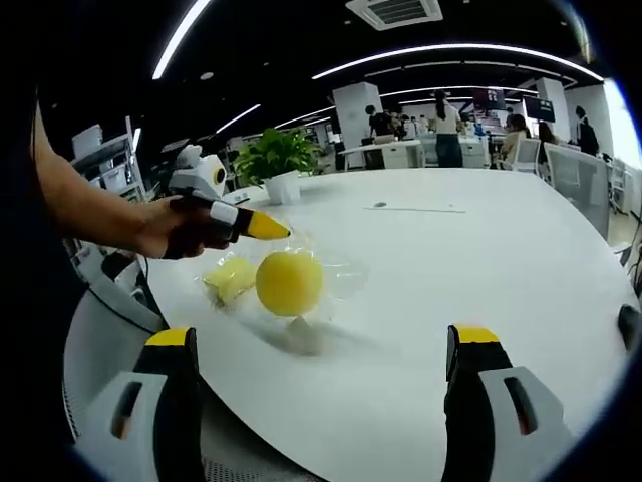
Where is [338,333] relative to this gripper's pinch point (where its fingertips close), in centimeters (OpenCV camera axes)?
(0.9, 6.5, 11.6)

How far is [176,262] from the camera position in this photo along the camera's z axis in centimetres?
59.6

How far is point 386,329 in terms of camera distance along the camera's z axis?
231mm

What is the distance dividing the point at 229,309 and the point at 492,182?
91.7cm

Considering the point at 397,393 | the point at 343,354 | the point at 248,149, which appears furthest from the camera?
the point at 248,149

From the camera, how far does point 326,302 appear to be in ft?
0.99

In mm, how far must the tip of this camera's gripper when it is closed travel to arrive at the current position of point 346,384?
109

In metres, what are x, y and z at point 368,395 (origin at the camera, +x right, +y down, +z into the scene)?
(0.045, 0.154, 0.160)

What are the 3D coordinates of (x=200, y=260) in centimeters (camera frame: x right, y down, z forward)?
(-36.9, 7.1, 55.9)

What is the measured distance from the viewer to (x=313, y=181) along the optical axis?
4.004ft

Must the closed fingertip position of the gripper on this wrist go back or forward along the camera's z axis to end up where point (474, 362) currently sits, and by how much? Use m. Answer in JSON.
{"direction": "back", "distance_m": 0.070}

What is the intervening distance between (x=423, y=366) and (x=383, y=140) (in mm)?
4081

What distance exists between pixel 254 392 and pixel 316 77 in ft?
16.20

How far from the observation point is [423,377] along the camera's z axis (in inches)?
6.27

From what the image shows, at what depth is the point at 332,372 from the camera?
195mm

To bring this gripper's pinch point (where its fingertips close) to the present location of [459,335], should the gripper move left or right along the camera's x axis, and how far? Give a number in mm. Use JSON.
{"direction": "right", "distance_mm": 56}

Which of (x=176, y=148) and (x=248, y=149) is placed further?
(x=176, y=148)

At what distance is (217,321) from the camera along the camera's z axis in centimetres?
30.4

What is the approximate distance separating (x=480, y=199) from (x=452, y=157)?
7.426ft

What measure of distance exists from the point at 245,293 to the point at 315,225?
28.4 cm

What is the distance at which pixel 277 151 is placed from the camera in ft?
2.55

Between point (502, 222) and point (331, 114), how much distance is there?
6043 mm

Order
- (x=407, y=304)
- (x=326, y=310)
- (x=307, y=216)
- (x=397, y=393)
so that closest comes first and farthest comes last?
(x=397, y=393)
(x=407, y=304)
(x=326, y=310)
(x=307, y=216)

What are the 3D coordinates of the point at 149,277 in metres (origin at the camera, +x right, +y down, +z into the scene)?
(-0.588, 0.139, 0.533)

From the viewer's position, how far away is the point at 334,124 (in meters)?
5.39

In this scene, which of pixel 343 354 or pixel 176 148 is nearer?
pixel 343 354

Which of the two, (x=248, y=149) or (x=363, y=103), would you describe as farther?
(x=363, y=103)
